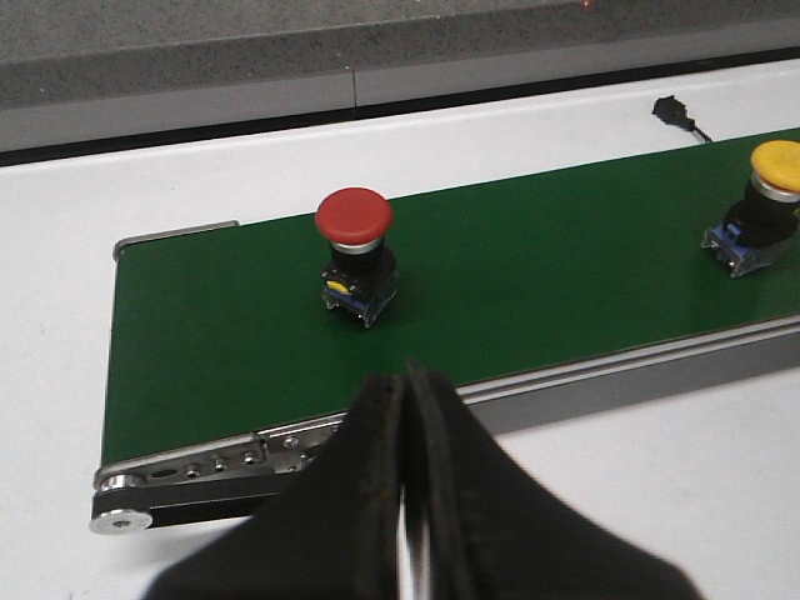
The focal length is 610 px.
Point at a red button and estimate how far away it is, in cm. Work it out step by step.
Location: (354, 215)
Edge pixels: (315, 216), (391, 216)
Size in the image = 391 - 315 = 76 px
Actual size ~ 3.8 cm
Depth = focal length * actual size / size in the image = 610 * 3.8 / 76 = 30.5 cm
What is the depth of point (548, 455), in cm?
38.0
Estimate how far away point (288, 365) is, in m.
0.34
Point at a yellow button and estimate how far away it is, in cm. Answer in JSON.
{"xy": [776, 159], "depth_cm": 33.0}
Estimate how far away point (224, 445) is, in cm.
30.8
